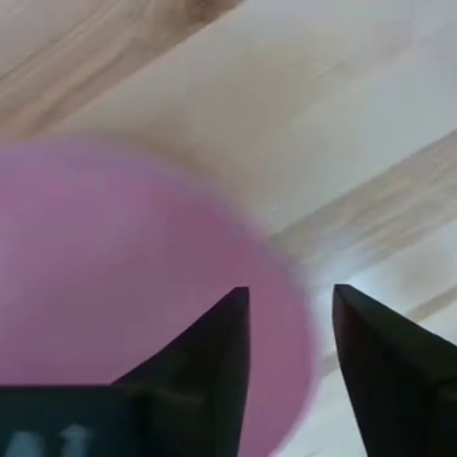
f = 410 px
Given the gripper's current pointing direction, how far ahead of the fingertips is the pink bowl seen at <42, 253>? Roughly 2.2 inches
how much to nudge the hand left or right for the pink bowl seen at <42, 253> 3.7 inches left
